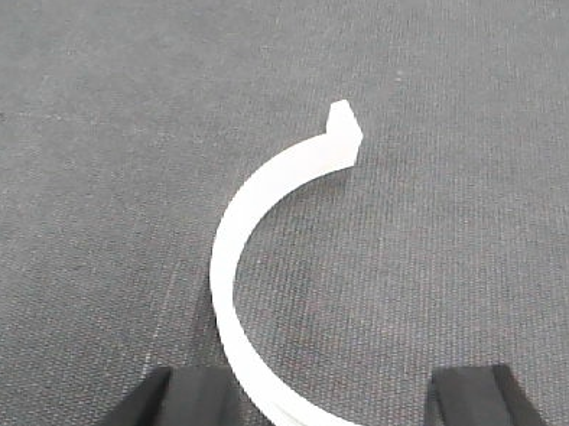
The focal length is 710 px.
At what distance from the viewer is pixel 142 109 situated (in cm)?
37.5

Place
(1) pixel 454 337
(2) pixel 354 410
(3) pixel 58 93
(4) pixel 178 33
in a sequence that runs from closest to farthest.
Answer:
(2) pixel 354 410
(1) pixel 454 337
(3) pixel 58 93
(4) pixel 178 33

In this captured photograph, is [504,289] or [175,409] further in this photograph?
[504,289]

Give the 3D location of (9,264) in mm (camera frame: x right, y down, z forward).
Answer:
(-118, 22, 317)

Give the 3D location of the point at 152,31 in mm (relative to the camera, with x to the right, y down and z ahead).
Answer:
(-75, -104, 413)

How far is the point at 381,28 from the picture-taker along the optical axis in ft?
1.378

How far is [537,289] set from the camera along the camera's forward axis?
0.314 m

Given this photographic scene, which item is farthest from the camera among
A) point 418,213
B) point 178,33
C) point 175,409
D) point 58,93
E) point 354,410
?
point 178,33

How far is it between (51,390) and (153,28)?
0.218 m

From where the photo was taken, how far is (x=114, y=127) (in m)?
0.367

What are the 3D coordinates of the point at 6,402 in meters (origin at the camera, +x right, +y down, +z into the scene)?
(-0.105, 0.072, 0.280)

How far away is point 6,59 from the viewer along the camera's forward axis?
1.297ft

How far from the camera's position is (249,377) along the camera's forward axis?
0.868 ft

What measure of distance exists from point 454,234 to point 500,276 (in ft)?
0.094

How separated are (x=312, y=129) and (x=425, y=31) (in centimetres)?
10.6

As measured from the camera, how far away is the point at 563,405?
0.282 m

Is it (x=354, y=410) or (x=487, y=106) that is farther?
(x=487, y=106)

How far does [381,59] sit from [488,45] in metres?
0.066

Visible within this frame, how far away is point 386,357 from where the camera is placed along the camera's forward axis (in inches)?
11.54

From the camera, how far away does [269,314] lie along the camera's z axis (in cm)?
30.5

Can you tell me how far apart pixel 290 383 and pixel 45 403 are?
0.306 feet

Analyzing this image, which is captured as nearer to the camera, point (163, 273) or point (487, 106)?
point (163, 273)

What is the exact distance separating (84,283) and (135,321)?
0.029 m
